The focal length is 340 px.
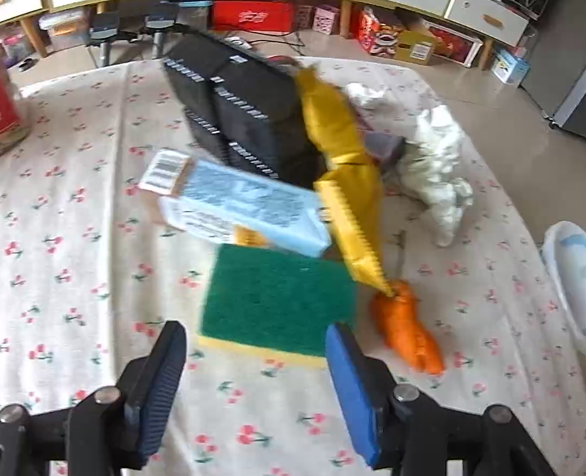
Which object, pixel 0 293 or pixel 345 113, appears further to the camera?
pixel 0 293

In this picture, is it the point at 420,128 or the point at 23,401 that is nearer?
the point at 23,401

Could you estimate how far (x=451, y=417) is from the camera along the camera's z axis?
72 mm

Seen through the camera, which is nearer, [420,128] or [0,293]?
[0,293]

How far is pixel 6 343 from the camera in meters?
0.150

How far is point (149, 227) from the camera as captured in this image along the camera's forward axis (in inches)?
8.55

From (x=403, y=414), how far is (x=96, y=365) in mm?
170

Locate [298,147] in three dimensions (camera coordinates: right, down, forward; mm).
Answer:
(4, -53, 191)

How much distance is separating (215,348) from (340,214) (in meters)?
0.107

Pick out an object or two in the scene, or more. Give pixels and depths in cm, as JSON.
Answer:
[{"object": "light blue carton", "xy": [247, 208], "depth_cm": 18.7}, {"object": "black box", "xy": [247, 109], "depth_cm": 16.2}, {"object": "yellow bag", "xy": [346, 175], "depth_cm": 15.7}, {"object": "orange wrapper", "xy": [409, 334], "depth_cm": 19.6}]

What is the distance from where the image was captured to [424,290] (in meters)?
0.236

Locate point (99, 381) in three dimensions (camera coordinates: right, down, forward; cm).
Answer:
(-10.9, 8.3, 15.7)

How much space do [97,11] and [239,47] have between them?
1.029 meters

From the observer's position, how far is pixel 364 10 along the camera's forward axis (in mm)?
997

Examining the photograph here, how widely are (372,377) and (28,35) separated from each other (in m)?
1.297

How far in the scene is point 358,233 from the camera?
0.500ft

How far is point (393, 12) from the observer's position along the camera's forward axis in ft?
3.482

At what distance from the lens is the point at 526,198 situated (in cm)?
85.1
